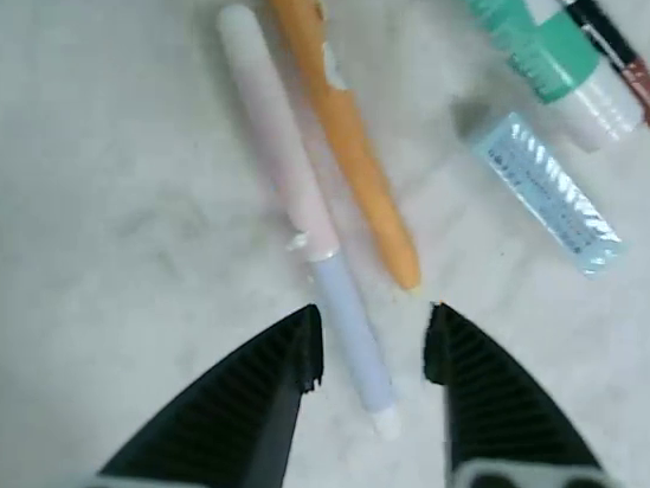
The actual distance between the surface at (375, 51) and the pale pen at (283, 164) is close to 4.4 centimeters.
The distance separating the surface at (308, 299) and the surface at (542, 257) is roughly 8.4 centimeters.
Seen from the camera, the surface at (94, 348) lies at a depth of 18.3 centimeters.
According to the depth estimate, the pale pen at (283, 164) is 16.5 centimeters from the camera.
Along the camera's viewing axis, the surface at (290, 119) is 16.3 centimeters out.
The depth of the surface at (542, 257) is 18.4 centimeters.
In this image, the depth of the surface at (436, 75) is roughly 16.6 centimeters.
